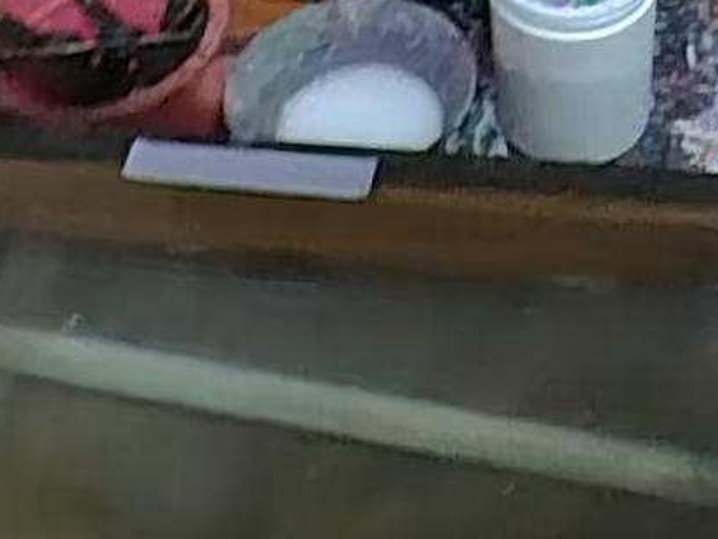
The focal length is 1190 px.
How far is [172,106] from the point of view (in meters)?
0.702

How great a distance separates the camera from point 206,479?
662 millimetres

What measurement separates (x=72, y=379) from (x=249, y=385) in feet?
0.338

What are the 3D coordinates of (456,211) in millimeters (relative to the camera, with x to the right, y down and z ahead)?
(49, -29, 598)

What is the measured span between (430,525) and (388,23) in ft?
1.105

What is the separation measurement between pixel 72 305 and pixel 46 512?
14.2 cm

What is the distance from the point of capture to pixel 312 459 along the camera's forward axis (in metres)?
0.650

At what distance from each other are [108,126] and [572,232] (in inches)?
10.70

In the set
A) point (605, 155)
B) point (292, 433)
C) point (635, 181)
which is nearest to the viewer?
point (635, 181)

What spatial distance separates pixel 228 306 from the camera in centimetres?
75.0

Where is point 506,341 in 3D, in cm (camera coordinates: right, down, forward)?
(9.2, 4.5, 74.2)

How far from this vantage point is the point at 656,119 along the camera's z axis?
774 millimetres

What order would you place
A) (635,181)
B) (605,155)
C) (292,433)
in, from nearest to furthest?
(635,181) < (292,433) < (605,155)

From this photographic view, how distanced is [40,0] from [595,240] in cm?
40.2

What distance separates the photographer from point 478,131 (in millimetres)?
787

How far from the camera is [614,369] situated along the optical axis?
647 mm

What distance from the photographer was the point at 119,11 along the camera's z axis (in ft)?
2.640

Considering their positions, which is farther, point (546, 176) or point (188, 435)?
point (188, 435)

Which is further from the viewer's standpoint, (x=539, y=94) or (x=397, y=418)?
(x=539, y=94)

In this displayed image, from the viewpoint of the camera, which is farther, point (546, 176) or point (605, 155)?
point (605, 155)

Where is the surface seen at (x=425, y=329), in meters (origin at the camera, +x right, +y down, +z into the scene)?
(0.042, 0.037, 0.745)

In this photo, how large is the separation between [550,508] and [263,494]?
152mm

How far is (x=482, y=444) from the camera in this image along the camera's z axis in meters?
0.602
